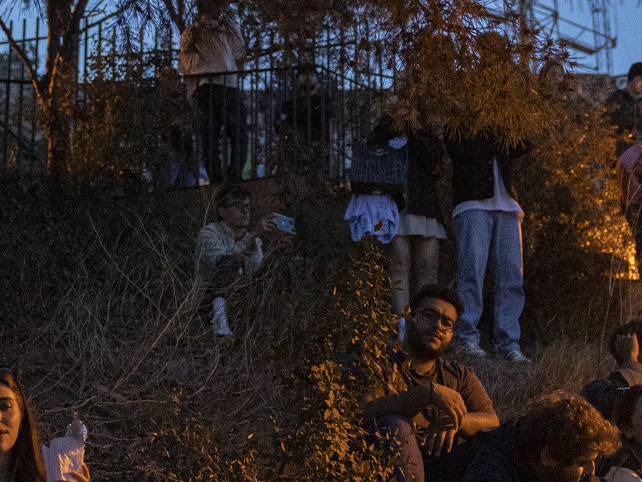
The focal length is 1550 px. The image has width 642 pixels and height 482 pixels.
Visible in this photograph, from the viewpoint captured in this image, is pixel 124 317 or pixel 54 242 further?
pixel 54 242

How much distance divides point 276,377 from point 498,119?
1.92 m

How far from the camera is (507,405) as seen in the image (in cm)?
891

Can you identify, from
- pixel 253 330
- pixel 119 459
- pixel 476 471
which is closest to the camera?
pixel 476 471

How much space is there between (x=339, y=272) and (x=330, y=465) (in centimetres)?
97

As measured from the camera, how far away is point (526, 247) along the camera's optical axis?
37.8 ft

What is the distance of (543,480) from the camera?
5.63 metres

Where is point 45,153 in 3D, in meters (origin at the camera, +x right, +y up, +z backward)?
(-2.17, 0.68, -12.31)

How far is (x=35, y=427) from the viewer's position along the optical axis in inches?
246

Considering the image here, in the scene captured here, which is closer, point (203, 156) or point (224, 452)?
point (224, 452)

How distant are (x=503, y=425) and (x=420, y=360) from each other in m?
1.12

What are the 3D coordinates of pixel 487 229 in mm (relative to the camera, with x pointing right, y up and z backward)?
(1100, 75, -10250)

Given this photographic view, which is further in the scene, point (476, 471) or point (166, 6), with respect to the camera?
point (166, 6)

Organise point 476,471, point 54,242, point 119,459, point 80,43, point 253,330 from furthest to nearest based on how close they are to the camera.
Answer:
point 80,43 → point 54,242 → point 253,330 → point 119,459 → point 476,471

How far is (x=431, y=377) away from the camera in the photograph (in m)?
7.03

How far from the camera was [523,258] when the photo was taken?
11355 mm

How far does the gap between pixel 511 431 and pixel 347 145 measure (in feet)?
21.1

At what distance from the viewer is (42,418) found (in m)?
7.43

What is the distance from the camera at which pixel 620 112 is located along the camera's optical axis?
11.9 meters

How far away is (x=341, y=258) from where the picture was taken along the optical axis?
8.49 meters

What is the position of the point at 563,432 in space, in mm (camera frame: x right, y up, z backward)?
(875, -688, -5525)

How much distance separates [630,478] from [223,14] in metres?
2.77

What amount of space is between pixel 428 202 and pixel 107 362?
3.22 m
